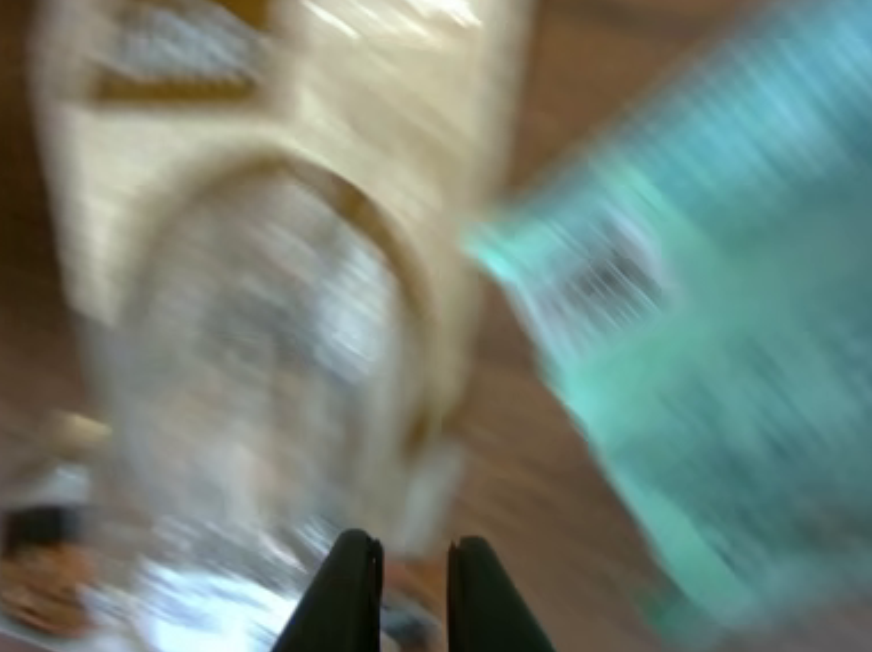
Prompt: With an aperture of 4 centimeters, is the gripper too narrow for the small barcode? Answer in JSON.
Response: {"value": false}

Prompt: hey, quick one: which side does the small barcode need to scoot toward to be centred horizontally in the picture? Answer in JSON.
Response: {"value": "left"}

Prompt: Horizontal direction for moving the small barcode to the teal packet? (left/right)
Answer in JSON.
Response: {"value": "right"}

